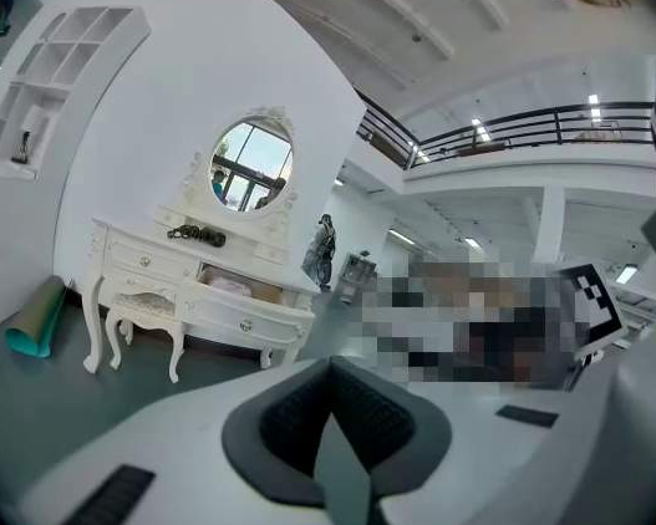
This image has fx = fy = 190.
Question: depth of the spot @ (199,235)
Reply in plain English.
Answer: Estimated at 0.710 metres.

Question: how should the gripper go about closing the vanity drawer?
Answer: Push the drawer front near its middle, slowly and straight in, making sure the fabric inside doesn't snag.

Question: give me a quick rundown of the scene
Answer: It's a large white indoor space with a balcony railing up above and a grey-green floor. A white vanity with a stool stands against the wall on the left, with wall shelving and a rolled mat nearby. Part of the right side is pixelated, and a black-and-white marker board sits next to it.

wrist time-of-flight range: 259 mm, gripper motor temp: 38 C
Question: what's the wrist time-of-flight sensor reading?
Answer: The wrist time-of-flight sensor reads 259 mm.

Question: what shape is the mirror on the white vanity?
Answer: The mirror is oval, close to round.

